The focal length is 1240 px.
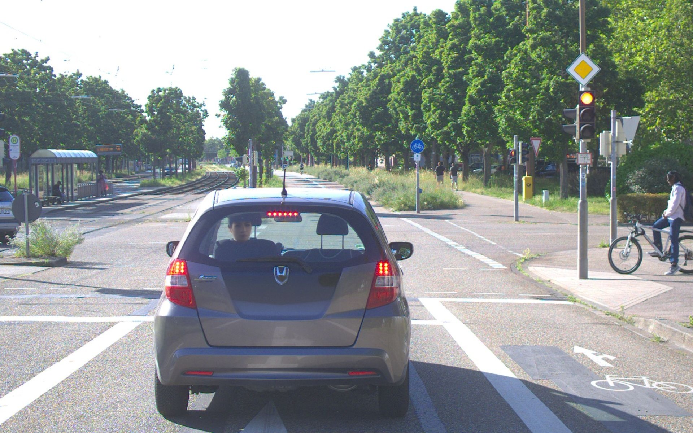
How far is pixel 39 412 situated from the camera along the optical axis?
8.38m

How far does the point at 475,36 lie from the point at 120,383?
234ft

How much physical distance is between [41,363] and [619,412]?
4924 mm

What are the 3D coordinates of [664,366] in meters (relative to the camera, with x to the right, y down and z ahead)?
(2.88, 1.38, 11.11)

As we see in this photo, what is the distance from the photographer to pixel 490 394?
30.9 ft

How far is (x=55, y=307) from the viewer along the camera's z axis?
1553cm

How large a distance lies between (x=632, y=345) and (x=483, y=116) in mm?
56032

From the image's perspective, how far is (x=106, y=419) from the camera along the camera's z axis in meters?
8.23

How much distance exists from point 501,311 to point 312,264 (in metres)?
7.08

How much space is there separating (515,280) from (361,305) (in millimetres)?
13695

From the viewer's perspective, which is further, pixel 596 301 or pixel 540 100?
pixel 540 100

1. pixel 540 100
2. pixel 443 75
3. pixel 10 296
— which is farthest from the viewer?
pixel 443 75

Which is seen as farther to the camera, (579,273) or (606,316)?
(579,273)

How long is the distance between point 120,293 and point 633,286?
795 centimetres

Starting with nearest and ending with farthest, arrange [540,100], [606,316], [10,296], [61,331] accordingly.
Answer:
[61,331], [606,316], [10,296], [540,100]

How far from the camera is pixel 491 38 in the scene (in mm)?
69098

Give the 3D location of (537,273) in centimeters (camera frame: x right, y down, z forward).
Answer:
(356, 112, 2278)

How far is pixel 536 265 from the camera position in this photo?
24.6 metres

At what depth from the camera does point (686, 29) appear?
55122 millimetres

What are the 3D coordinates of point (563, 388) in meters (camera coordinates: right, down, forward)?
(1.70, 1.36, 9.62)

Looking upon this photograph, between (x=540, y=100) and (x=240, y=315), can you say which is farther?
(x=540, y=100)

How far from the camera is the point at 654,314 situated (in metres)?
15.2

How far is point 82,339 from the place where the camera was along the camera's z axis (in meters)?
12.3
